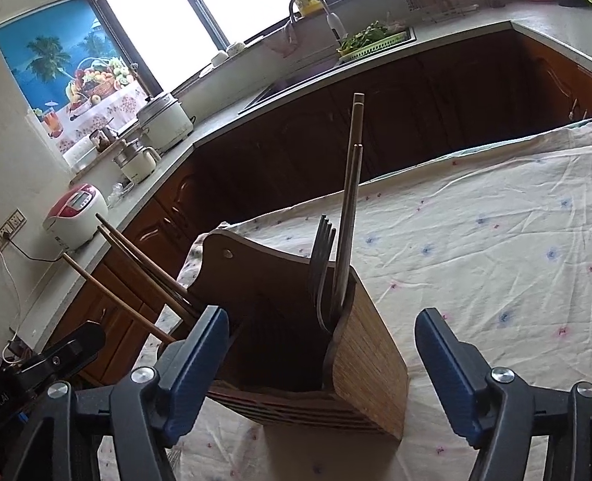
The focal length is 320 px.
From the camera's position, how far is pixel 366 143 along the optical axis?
47.50 inches

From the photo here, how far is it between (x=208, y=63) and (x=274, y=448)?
2161mm

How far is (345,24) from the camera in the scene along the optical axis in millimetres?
1287

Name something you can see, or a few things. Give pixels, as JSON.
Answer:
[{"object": "fork", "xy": [323, 255]}]

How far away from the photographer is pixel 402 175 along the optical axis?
43.1cm

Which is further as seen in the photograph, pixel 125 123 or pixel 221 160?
pixel 125 123

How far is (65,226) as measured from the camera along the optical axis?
1.063 metres

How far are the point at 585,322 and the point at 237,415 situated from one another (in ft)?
1.129

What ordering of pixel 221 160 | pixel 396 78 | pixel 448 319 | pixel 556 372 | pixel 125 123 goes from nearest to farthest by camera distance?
pixel 556 372 < pixel 448 319 < pixel 396 78 < pixel 221 160 < pixel 125 123

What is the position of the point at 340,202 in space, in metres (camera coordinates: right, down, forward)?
(0.067, -0.057, 0.482)

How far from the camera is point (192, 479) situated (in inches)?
10.21

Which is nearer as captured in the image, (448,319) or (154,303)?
(448,319)

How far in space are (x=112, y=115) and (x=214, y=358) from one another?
2213 millimetres

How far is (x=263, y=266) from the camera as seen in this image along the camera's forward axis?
19.3 cm

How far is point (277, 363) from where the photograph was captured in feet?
0.645

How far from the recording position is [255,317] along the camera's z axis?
0.660 ft

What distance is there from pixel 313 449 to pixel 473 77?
3.733 feet

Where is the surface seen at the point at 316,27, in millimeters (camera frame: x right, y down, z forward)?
(85, -1060, 1345)
